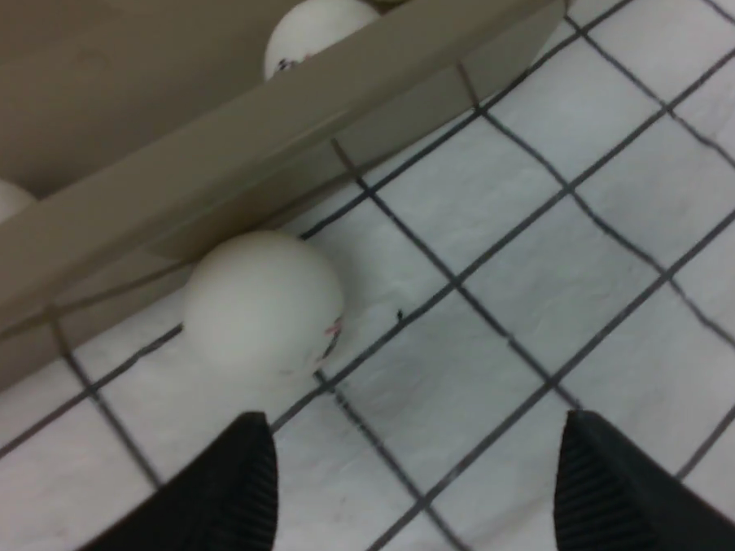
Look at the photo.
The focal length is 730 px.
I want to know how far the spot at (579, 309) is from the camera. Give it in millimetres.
213mm

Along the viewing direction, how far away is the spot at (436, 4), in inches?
6.0in

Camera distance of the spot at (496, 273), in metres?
0.218m

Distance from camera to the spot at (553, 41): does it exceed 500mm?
no

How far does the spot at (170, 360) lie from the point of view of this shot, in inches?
8.0in

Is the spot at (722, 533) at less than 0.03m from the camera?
no

